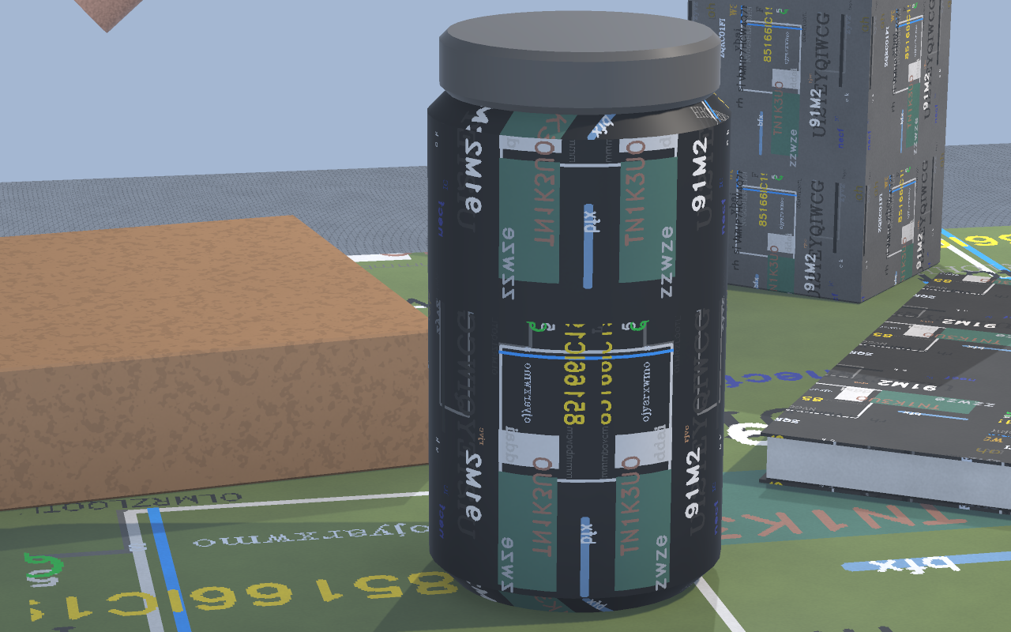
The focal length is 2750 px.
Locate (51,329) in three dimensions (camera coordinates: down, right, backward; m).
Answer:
(0.004, -0.130, -0.789)

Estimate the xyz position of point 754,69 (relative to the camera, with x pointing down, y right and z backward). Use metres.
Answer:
(-0.088, 0.089, -0.982)

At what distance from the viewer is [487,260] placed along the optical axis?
2.178 feet

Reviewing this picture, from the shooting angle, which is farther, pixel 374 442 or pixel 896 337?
pixel 896 337

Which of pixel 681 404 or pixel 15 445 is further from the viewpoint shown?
pixel 15 445

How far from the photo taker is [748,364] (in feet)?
2.968

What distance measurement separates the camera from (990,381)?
0.832 m

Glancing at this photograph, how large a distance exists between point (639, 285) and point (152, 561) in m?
0.156

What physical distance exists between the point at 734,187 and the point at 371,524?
0.965ft

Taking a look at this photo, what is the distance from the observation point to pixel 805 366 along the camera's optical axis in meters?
0.902

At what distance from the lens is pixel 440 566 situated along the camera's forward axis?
2.353 ft

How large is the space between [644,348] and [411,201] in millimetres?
4560

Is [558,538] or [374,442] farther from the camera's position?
[374,442]

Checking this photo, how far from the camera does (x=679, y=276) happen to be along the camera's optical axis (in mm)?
666

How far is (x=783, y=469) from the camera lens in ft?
2.572

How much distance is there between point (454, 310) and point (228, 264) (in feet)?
0.670

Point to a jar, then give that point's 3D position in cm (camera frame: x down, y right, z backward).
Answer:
[577, 307], at (-0.2, 1.7, -65.9)

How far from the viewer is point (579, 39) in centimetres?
66.7
